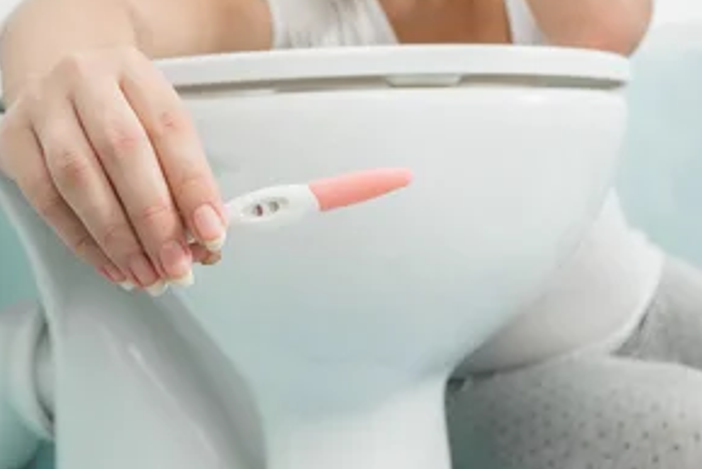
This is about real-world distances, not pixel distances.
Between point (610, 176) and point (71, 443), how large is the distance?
0.41 meters

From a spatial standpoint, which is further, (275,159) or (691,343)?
(691,343)

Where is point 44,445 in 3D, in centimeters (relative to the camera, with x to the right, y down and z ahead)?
(-27, 18, 99)

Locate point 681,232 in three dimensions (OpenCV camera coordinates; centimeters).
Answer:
(35, 0, 124)

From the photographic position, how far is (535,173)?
24.0 inches

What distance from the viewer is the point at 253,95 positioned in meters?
0.58

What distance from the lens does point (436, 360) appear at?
682 mm

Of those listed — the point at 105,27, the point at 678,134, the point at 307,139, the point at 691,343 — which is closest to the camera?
the point at 307,139

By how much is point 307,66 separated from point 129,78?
0.15 meters

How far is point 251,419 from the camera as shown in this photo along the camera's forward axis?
78cm

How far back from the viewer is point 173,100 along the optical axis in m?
0.43

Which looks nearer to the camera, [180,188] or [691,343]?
[180,188]

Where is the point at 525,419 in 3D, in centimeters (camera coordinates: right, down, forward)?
(12, 13, 83)

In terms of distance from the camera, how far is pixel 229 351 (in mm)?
694

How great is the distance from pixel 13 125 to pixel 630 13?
18.8 inches

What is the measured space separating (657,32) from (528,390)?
0.57 meters

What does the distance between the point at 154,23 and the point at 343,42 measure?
0.19 metres

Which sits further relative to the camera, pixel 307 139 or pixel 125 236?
pixel 307 139

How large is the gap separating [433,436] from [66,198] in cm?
38

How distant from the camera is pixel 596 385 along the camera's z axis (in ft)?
2.67

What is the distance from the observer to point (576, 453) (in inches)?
31.5

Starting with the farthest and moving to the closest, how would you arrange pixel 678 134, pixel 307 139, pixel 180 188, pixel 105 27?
pixel 678 134
pixel 105 27
pixel 307 139
pixel 180 188

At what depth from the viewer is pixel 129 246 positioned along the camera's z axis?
0.42m
